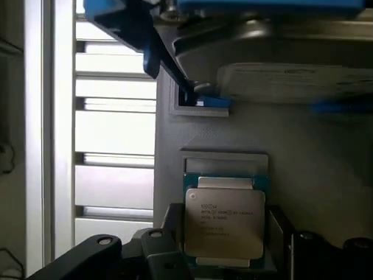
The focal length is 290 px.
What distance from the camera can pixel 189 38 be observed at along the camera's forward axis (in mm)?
60

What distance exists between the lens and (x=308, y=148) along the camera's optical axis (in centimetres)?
19.0

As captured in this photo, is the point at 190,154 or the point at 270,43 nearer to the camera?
the point at 270,43

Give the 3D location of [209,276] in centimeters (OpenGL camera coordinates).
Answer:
(1.5, -8.6, -18.5)

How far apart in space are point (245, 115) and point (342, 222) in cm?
9.8

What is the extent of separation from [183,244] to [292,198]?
0.289 feet

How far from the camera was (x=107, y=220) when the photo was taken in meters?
0.217

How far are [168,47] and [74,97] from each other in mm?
160

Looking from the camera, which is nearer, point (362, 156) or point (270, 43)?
point (270, 43)

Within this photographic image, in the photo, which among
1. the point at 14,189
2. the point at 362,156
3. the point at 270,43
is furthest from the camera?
the point at 14,189

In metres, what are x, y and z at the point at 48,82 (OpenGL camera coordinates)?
(-0.100, 0.042, -0.214)

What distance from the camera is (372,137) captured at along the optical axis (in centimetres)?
18.5

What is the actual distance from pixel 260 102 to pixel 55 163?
15.4cm

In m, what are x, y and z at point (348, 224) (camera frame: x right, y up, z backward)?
(0.110, -0.058, -0.192)

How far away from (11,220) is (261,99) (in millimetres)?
1245

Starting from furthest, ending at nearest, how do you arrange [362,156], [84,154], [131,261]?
[84,154] > [362,156] > [131,261]

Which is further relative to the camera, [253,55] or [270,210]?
[270,210]

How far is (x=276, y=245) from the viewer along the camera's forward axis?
126 mm

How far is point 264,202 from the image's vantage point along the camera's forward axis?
14.3cm

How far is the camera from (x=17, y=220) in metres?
1.131

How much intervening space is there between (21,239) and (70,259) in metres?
1.250

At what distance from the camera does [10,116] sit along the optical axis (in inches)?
42.61

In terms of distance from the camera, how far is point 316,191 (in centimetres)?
19.2
